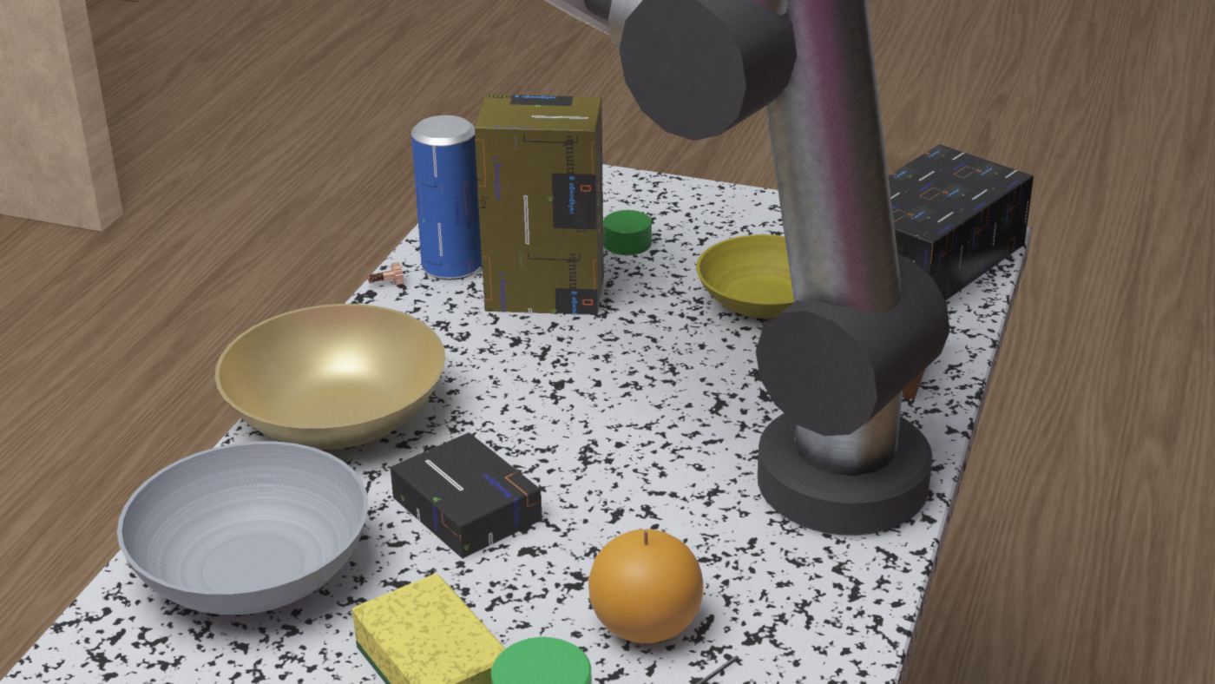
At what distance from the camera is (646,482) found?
4.131 feet

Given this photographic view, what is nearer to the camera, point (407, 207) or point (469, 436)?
point (469, 436)

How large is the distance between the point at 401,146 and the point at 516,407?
199.3 cm

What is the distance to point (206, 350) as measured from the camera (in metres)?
2.67

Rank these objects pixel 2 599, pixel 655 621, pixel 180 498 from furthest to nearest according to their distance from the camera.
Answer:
pixel 2 599 > pixel 180 498 > pixel 655 621

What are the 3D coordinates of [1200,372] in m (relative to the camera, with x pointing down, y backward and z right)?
(0.046, -2.594, 0.878)

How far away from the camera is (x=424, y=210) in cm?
147.2

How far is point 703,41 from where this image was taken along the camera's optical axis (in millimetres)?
1037

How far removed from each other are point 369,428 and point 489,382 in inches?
5.81

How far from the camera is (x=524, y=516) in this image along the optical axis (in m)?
1.21

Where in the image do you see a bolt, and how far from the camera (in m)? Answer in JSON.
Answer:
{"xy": [389, 275], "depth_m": 1.490}

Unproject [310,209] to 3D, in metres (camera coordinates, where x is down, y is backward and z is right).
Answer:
(-0.231, -3.056, -0.518)

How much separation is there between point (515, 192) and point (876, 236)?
14.58 inches

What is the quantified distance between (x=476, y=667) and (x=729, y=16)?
1.360 feet

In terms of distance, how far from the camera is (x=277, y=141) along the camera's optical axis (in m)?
3.29

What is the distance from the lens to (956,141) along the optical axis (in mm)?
3261

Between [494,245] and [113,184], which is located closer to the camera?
[494,245]

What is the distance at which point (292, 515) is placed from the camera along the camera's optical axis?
1.21m
